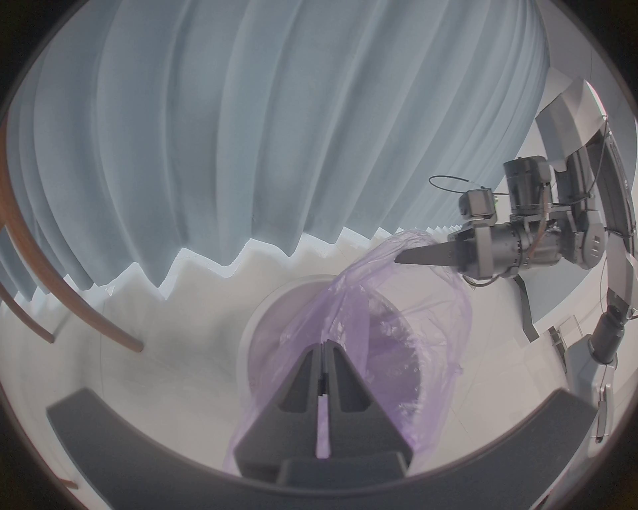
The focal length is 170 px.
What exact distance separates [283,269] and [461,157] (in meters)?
0.990

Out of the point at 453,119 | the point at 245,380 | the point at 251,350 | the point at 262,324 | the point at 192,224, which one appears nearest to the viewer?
the point at 245,380

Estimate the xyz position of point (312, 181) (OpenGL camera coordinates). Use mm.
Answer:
(-14, 167, -371)

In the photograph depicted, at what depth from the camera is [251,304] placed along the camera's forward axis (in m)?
0.420

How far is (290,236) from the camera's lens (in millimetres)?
483

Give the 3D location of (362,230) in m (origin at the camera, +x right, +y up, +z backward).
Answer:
(0.182, 0.102, -0.696)

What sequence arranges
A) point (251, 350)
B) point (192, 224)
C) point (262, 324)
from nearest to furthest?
1. point (251, 350)
2. point (262, 324)
3. point (192, 224)

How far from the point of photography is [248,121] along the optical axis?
0.846ft

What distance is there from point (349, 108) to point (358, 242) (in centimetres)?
50.2

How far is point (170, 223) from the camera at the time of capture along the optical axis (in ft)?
1.119

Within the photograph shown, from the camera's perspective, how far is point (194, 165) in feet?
0.858

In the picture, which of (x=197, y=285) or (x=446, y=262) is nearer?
(x=446, y=262)

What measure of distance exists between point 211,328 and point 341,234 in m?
0.573

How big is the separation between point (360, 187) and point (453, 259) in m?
0.395

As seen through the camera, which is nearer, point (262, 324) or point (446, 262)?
point (446, 262)

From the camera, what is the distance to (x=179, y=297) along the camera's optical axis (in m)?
0.358

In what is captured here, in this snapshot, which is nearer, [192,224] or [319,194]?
[192,224]

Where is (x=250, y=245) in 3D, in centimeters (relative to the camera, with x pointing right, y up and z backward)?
(-22.3, 3.2, -54.1)

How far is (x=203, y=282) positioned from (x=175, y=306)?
0.098 m

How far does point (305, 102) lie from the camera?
26.6 cm

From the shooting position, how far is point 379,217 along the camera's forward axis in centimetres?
65.1

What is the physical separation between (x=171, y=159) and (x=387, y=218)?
2.644 feet

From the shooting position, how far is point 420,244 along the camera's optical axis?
15.8 cm
